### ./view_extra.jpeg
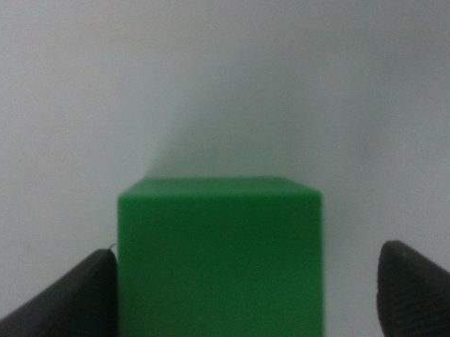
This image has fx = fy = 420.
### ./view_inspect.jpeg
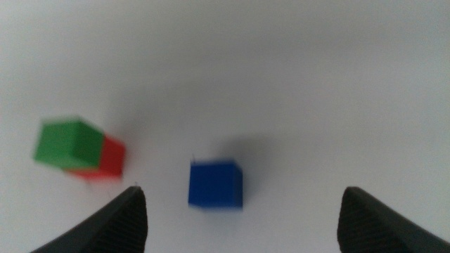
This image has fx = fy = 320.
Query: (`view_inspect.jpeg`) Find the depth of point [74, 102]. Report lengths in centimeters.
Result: 47.9 cm
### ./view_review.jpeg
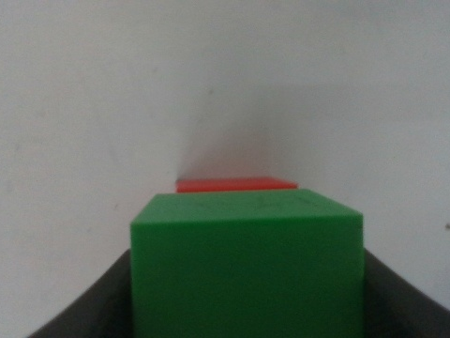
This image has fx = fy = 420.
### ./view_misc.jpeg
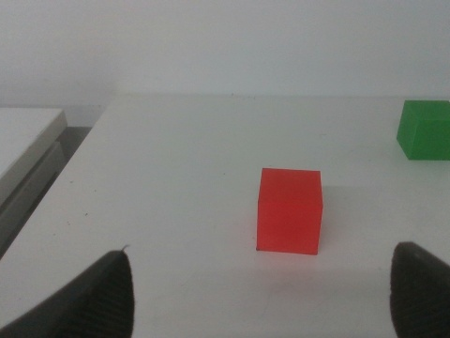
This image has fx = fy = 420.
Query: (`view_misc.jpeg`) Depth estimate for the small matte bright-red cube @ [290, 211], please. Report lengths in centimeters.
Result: 32.6 cm
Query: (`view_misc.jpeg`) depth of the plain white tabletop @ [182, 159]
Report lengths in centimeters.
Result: 48.0 cm
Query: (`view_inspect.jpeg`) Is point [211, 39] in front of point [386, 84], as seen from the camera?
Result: no
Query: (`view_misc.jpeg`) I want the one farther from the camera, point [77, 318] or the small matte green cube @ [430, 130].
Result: the small matte green cube @ [430, 130]
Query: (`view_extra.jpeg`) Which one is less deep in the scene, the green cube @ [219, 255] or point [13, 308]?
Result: the green cube @ [219, 255]
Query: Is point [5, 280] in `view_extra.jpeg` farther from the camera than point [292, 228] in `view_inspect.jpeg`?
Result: no
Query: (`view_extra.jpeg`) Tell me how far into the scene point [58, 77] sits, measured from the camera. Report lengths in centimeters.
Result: 16.5 cm
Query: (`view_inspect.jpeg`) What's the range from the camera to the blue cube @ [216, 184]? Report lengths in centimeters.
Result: 33.4 cm
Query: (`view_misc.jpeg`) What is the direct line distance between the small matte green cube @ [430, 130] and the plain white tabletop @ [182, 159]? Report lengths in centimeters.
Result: 27.3 cm
